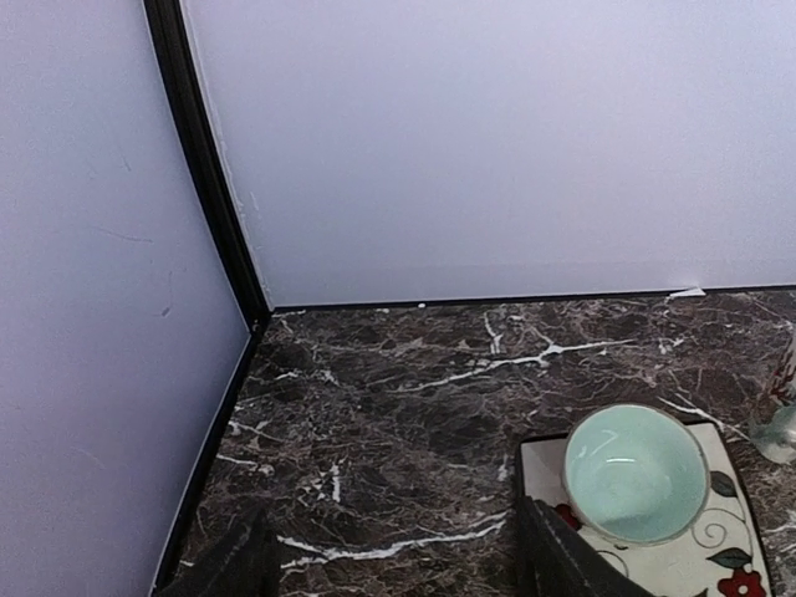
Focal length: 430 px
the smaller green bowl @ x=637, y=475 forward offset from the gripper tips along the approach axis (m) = 0.138
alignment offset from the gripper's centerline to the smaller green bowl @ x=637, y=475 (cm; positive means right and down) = [19.6, 15.4]
